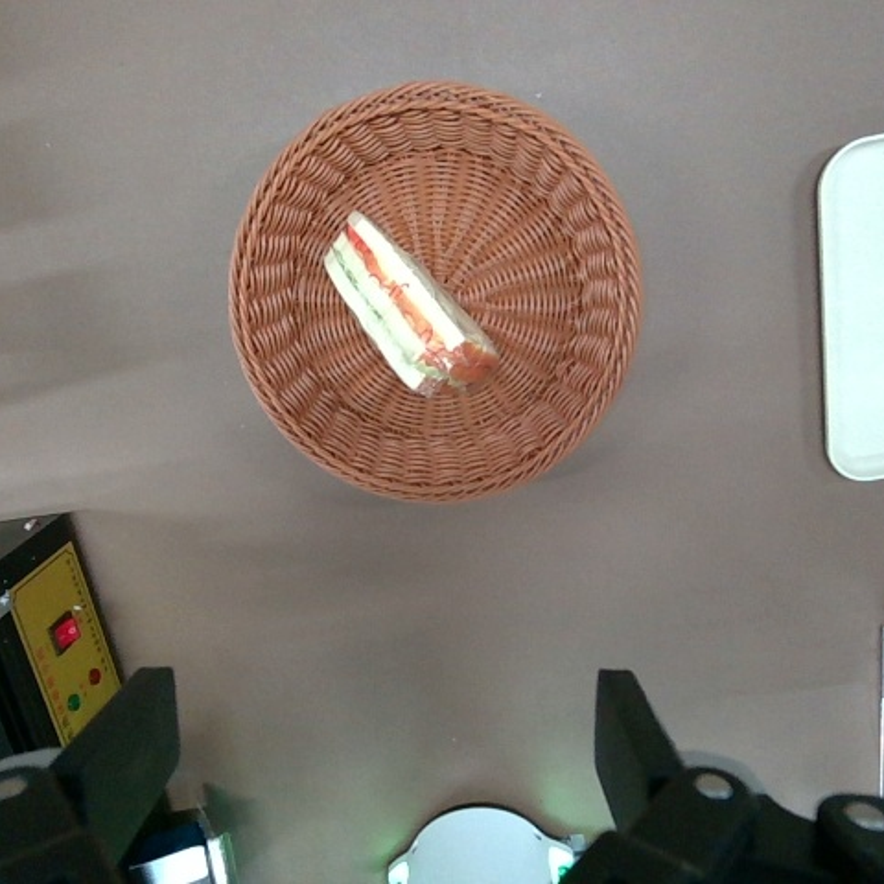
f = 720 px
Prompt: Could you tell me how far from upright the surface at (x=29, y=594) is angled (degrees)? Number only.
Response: 1

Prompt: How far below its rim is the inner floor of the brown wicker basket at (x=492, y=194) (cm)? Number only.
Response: 4.4

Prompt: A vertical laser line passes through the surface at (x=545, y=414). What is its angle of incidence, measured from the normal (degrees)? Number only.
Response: 55

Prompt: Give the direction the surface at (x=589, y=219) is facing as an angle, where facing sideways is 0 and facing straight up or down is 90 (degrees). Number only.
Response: 25

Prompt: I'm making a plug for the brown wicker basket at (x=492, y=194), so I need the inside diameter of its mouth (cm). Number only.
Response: 27.3

